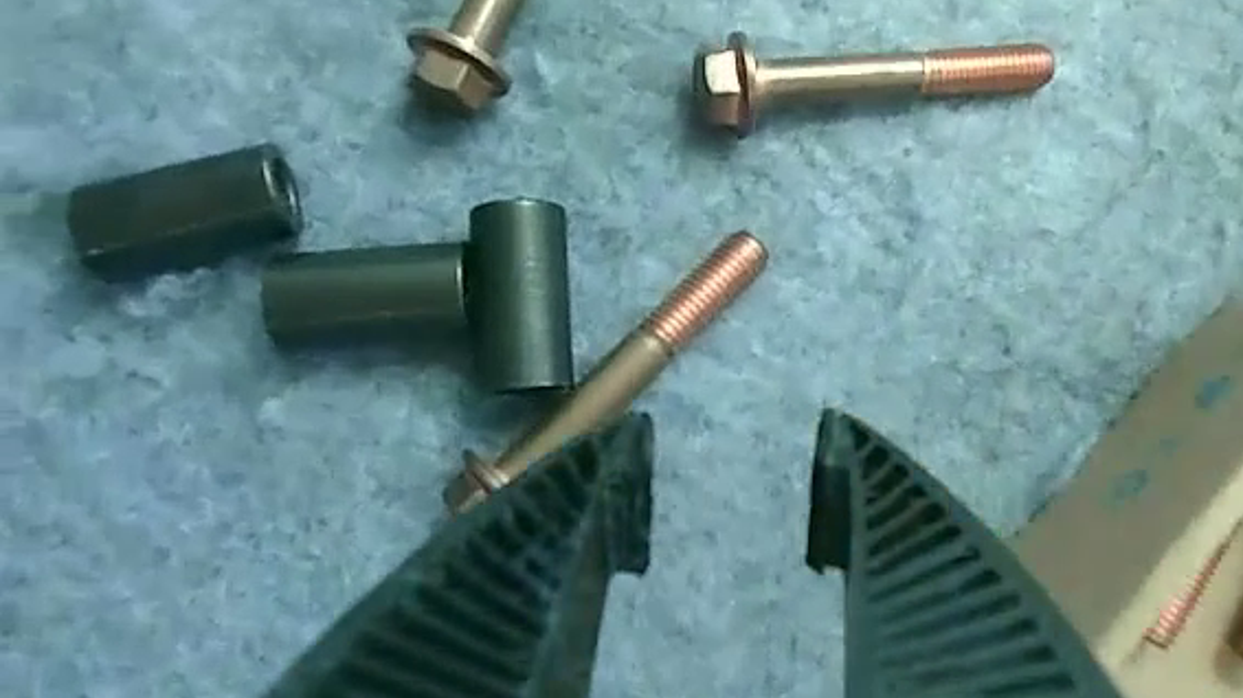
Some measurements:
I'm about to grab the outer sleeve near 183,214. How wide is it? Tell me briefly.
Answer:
About 0.7 inches.
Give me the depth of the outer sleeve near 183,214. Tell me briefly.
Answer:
Approximately 6.9 inches.
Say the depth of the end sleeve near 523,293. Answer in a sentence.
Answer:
It's roughly 7.0 inches from the lens.
